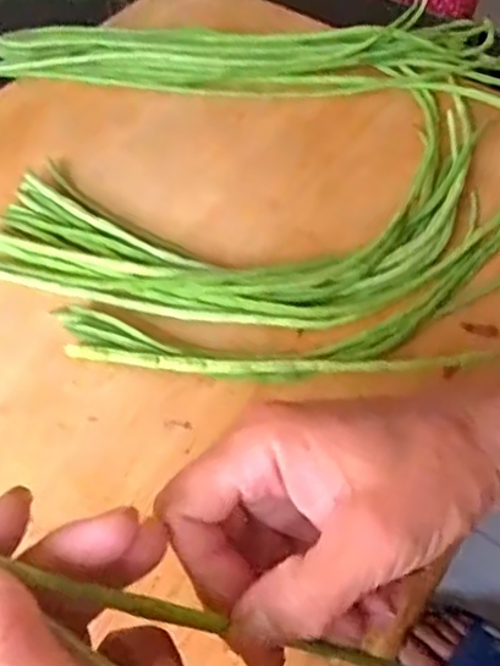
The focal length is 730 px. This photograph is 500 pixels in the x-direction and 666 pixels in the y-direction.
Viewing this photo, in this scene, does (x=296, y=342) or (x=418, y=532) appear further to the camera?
(x=296, y=342)

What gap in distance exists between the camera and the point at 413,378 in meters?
0.434

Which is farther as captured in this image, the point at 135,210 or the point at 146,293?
the point at 135,210

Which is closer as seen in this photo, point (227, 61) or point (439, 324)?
point (439, 324)

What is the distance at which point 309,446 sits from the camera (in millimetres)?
276

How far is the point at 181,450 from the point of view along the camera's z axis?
0.431m

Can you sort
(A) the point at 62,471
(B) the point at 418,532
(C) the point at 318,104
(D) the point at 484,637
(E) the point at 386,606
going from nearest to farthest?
(B) the point at 418,532
(E) the point at 386,606
(A) the point at 62,471
(C) the point at 318,104
(D) the point at 484,637

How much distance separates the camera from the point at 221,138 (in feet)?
1.856

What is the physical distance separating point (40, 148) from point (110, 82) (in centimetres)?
9.8

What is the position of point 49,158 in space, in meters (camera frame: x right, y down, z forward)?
(-0.154, -0.135, 0.546)

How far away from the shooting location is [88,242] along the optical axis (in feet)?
1.633

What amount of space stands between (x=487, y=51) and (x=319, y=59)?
159mm

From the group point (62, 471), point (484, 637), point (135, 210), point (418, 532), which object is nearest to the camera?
point (418, 532)

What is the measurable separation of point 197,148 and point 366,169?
0.133 meters

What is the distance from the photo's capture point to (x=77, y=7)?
0.789 m

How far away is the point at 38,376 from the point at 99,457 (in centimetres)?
6.8

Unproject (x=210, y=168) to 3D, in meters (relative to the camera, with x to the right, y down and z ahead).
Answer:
(-0.030, -0.128, 0.553)

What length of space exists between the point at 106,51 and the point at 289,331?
1.054 feet

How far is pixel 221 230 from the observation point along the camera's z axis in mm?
524

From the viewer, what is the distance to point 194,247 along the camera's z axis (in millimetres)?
515

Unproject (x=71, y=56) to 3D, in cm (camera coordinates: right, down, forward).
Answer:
(-15.6, -24.2, 61.2)

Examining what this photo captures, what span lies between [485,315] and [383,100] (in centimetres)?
21.6

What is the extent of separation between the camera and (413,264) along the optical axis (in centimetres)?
47.9
